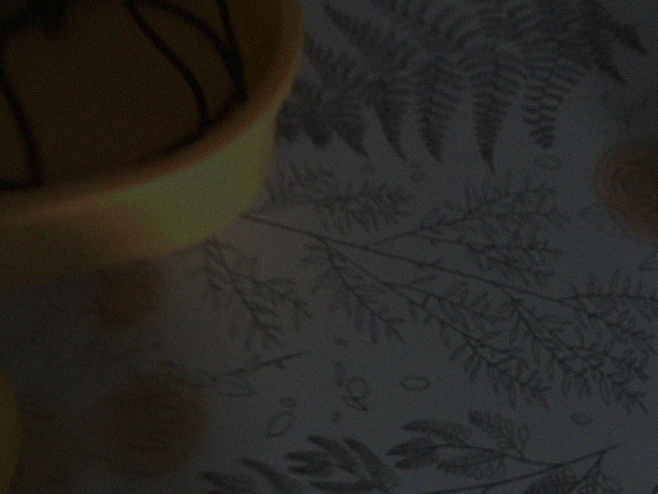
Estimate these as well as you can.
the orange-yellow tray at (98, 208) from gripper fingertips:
0.087 m
